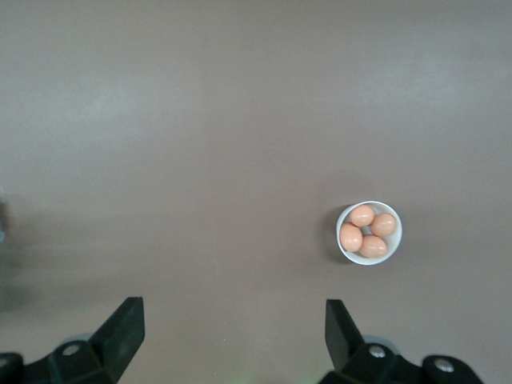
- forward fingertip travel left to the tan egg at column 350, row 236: 38.2 cm
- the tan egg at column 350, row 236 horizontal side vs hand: right
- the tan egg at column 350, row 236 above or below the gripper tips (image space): above
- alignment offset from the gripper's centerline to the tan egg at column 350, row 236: right 18.0 cm, then down 6.2 cm
